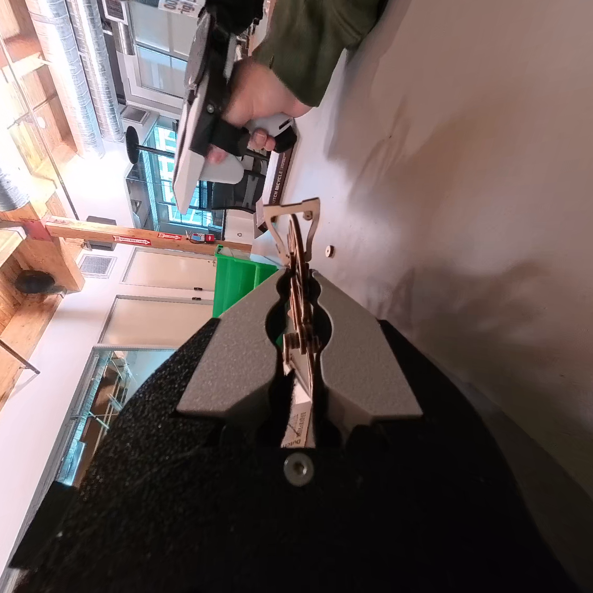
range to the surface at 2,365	309.0 centimetres
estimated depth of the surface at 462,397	6.8 centimetres
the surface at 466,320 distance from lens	10.0 centimetres
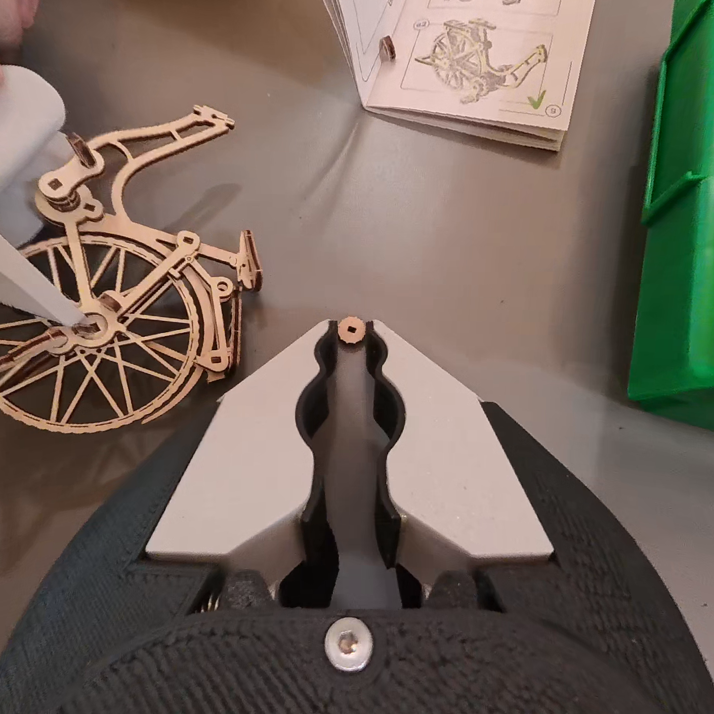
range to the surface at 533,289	16.0 centimetres
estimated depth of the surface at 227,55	19.9 centimetres
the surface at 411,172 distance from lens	17.7 centimetres
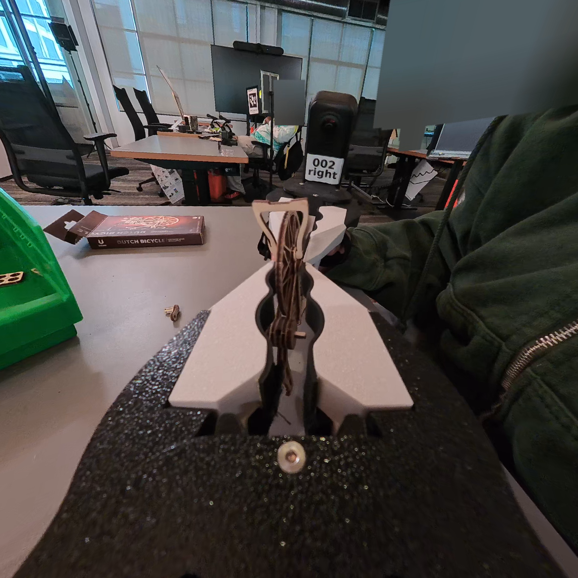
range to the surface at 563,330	12.3 centimetres
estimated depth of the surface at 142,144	164.6 centimetres
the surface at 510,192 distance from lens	17.7 centimetres
